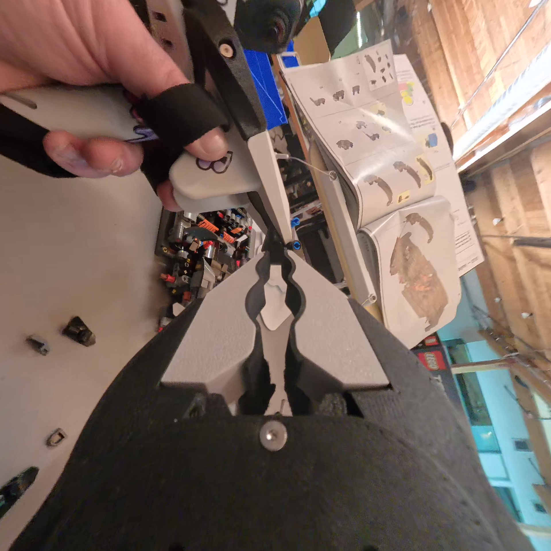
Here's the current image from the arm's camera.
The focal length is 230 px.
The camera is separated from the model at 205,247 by 24.8 cm.
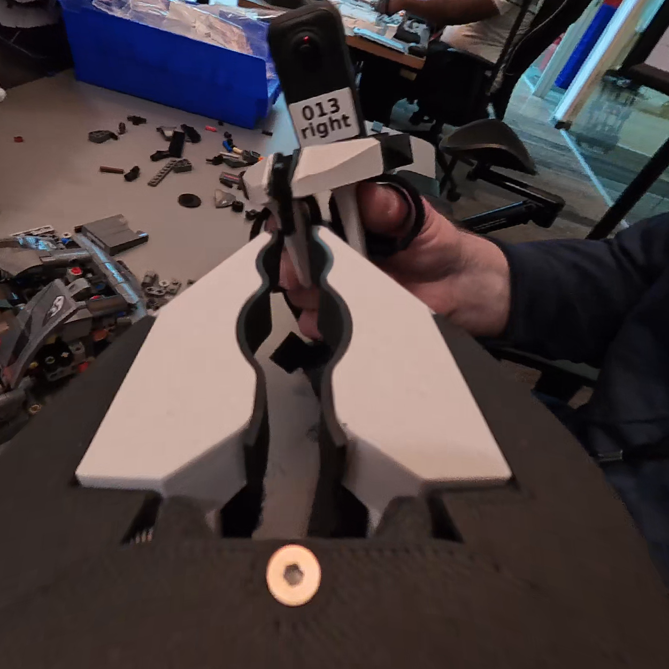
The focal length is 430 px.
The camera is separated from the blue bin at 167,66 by 52.0 cm.
